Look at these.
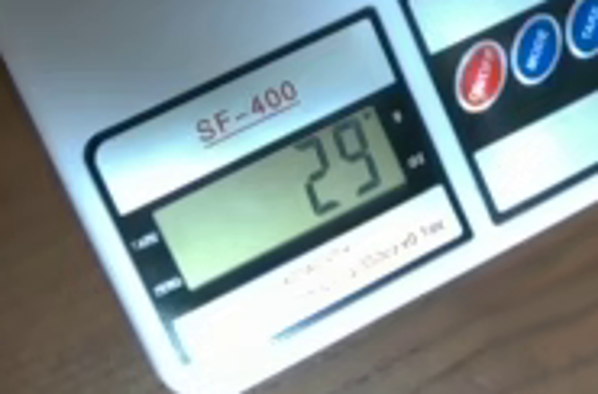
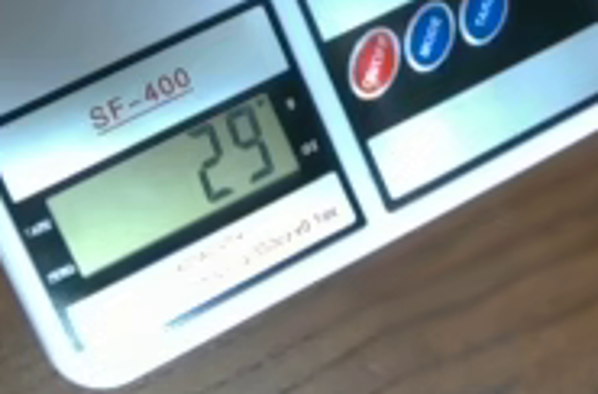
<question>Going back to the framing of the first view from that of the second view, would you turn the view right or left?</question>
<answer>left</answer>
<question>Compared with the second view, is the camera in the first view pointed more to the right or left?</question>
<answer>left</answer>
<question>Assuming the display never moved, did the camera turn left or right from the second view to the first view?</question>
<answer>left</answer>
